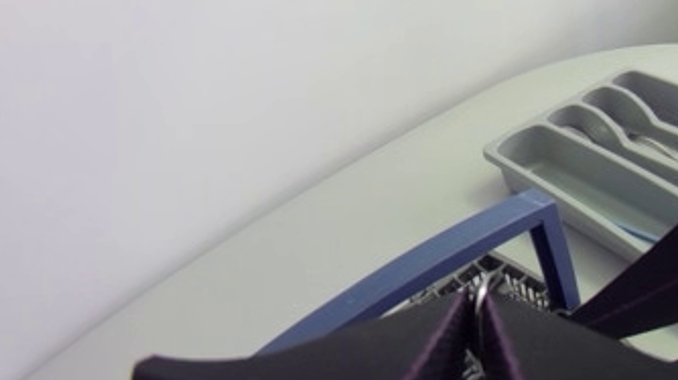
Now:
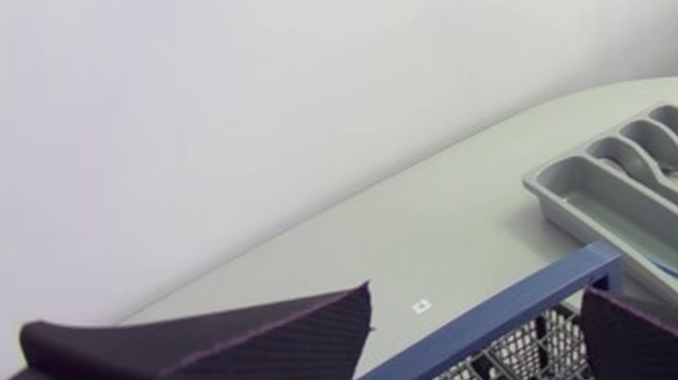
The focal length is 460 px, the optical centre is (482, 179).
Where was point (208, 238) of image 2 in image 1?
[177, 233]
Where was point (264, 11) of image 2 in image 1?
[219, 1]
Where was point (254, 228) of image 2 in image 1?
[223, 220]
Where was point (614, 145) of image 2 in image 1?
[577, 113]
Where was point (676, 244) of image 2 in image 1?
[644, 207]
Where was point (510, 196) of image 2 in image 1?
[473, 169]
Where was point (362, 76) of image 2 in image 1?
[320, 60]
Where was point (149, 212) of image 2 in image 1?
[118, 210]
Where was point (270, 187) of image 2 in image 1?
[236, 178]
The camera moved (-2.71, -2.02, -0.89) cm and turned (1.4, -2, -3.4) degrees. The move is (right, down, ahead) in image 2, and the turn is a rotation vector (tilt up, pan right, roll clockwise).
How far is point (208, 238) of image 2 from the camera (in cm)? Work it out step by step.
In image 1: (177, 233)
Lens distortion: too large to triangulate
Estimated depth ≈ 57.7 cm
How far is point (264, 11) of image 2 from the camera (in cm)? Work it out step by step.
In image 1: (219, 1)
Lens distortion: too large to triangulate
Estimated depth ≈ 52.0 cm
